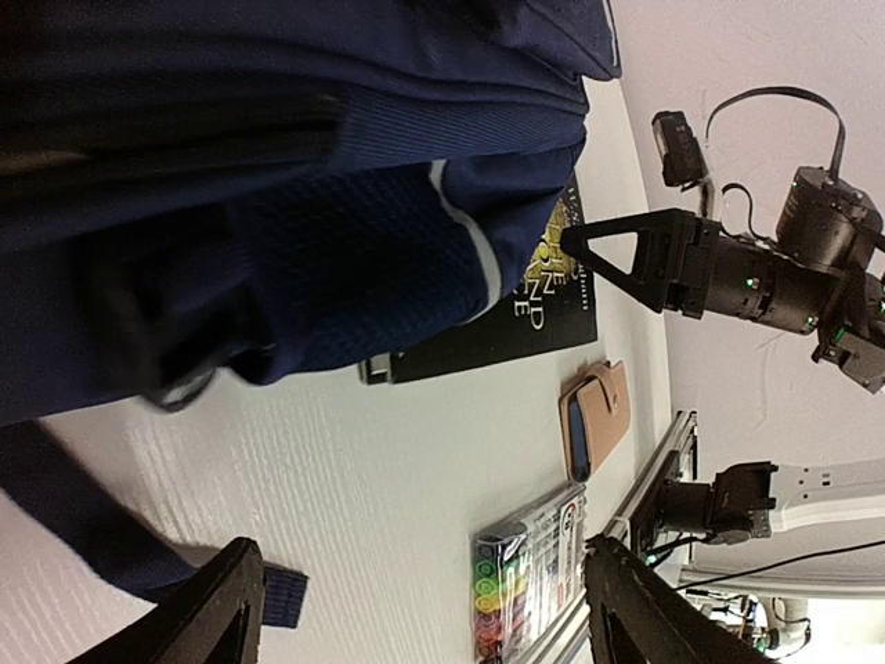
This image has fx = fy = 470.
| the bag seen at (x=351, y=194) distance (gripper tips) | 95 millimetres |
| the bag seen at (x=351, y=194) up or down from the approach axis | up |
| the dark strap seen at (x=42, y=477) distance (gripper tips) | 116 millimetres |
